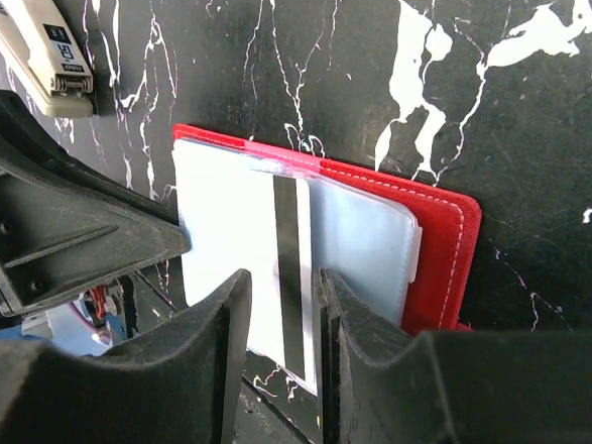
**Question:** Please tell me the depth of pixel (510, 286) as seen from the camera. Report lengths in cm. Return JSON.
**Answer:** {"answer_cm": 11}

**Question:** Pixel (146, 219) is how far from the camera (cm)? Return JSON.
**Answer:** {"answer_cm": 19}

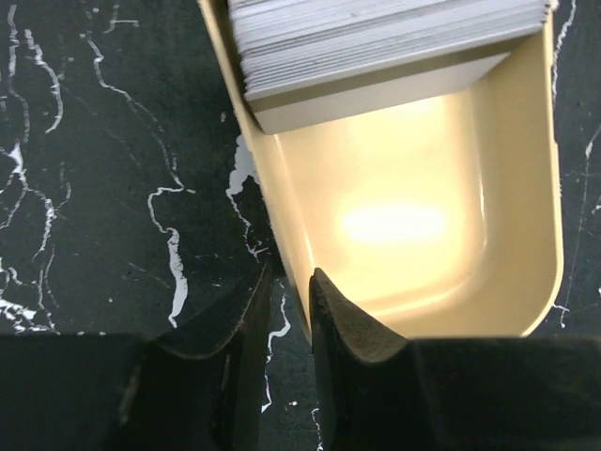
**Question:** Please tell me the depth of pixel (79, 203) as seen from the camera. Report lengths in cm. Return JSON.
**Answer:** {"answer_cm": 17}

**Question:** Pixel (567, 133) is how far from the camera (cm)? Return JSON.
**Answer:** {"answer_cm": 16}

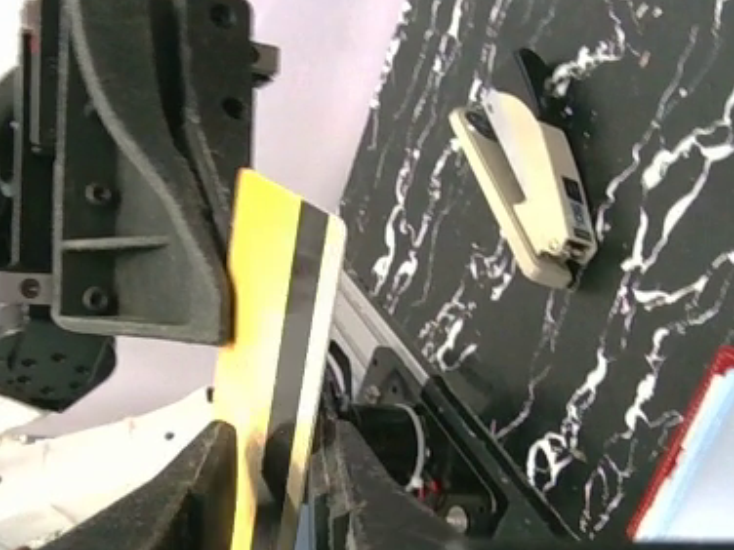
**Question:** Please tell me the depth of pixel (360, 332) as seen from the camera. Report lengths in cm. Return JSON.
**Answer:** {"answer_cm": 66}

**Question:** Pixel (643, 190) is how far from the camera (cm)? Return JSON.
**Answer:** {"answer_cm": 41}

